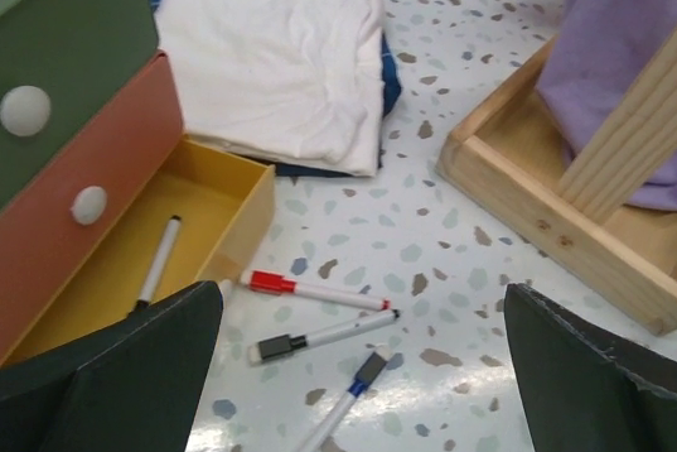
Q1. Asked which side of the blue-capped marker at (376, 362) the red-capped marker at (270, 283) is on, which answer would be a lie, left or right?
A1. Right.

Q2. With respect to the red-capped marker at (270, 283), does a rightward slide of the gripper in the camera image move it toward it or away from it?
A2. Away from it.

